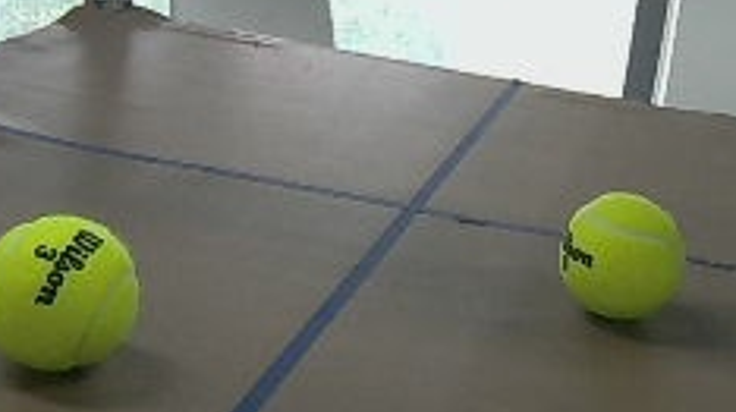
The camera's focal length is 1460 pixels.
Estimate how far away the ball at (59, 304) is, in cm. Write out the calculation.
Real span ≈ 6.8 cm
Opposite edges: (38, 218), (75, 367)
Span in pixels = √((75 - 38)² + (367 - 218)²) = 154 px
Distance = focal length · real span / span in pixels = 1460 · 6.8 / 154 = 64.5 cm
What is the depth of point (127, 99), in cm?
106.5
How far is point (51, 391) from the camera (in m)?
0.631
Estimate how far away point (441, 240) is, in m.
0.879
